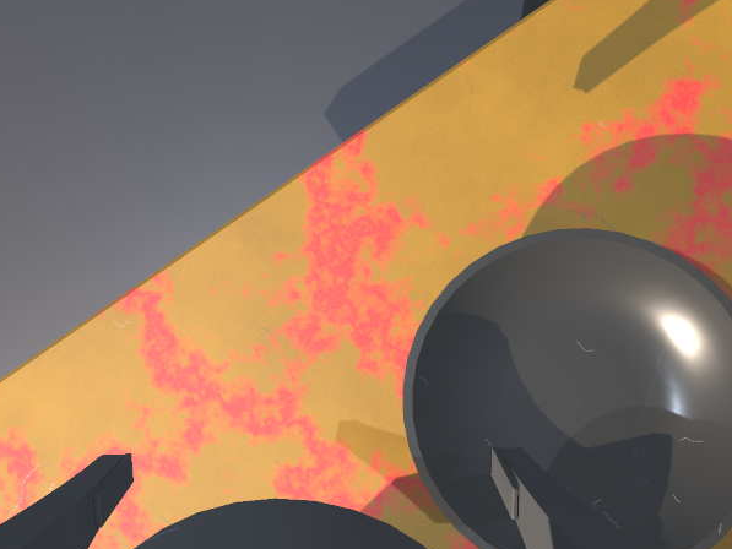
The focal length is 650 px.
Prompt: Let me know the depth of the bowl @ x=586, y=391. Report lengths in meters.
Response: 0.209 m

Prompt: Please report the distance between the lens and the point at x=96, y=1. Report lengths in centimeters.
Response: 121.1 cm

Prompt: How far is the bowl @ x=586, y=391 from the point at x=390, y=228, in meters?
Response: 0.085 m

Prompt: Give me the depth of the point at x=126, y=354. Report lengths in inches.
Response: 9.4 in

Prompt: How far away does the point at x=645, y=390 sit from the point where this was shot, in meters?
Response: 0.207 m

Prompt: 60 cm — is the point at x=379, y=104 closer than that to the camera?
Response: no

